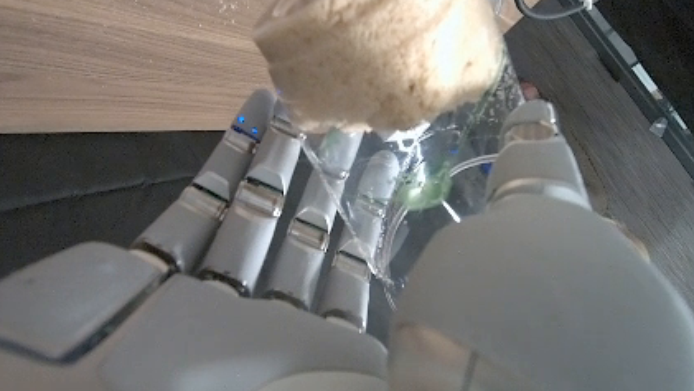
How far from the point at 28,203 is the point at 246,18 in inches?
13.19

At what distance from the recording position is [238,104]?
60.9cm

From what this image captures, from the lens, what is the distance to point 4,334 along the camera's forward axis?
0.164 feet

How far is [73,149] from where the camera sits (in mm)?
471

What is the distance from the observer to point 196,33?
455 millimetres

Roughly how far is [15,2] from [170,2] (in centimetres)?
13.7

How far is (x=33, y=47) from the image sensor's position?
36.3 cm

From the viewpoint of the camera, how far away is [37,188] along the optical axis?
0.42 metres

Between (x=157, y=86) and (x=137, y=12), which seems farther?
(x=157, y=86)

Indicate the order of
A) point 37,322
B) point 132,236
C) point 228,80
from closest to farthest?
point 37,322 < point 132,236 < point 228,80

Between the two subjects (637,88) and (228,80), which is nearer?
(228,80)

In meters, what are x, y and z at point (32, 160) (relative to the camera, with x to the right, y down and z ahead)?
(-0.393, -0.039, 0.436)

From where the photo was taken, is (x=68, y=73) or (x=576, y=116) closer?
(x=68, y=73)

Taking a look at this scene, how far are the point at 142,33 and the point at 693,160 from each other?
4.932 feet

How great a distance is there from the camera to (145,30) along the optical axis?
0.41 m

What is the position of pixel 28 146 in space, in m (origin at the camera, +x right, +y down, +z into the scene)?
(-0.402, -0.057, 0.442)

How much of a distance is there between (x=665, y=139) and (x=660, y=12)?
0.38 metres

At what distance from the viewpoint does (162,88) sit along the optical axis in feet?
1.62

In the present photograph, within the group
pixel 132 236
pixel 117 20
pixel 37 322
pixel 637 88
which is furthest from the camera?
pixel 637 88

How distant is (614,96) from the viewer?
1.27 m

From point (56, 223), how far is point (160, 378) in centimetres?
48.6

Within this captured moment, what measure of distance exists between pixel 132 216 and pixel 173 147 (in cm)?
13.1

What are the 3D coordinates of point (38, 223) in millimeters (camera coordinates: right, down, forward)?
(-362, 31, 408)
